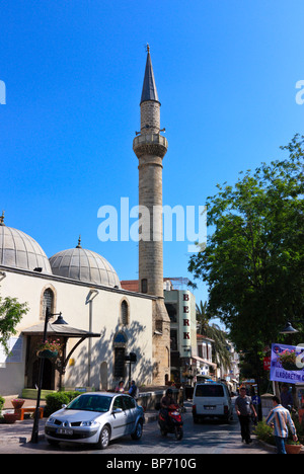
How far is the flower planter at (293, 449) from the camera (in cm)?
887.5
